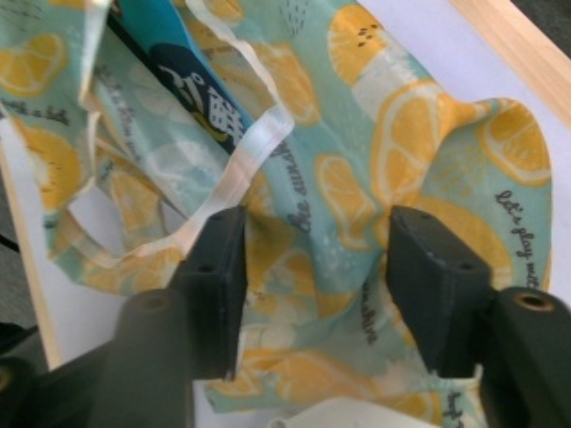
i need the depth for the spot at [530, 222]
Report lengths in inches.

Depth: 4.8 inches.

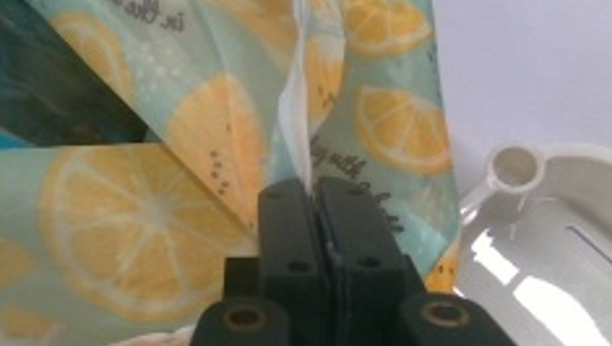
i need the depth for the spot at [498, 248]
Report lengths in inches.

Depth: 7.9 inches.

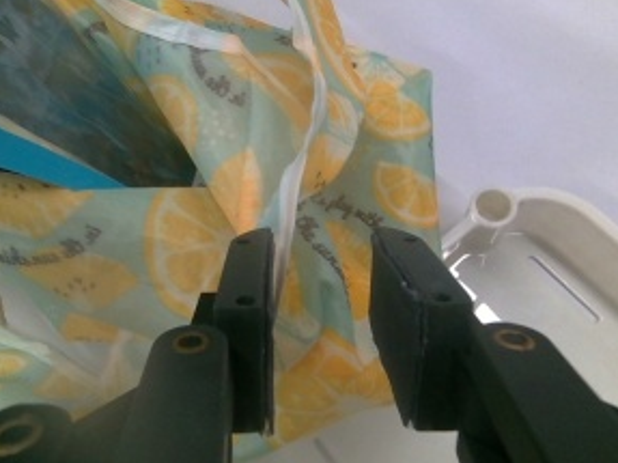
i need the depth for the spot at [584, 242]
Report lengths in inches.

Depth: 7.1 inches.

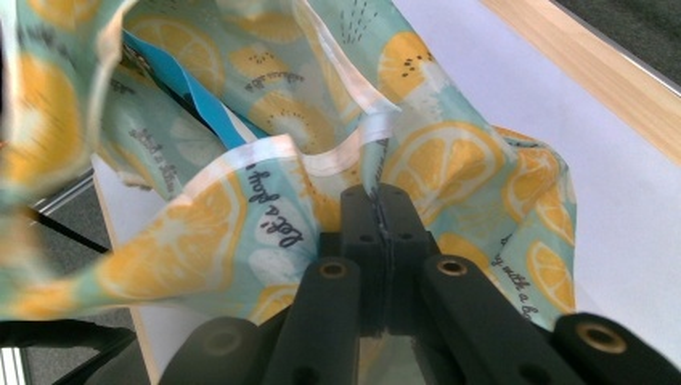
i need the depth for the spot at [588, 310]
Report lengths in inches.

Depth: 11.1 inches.

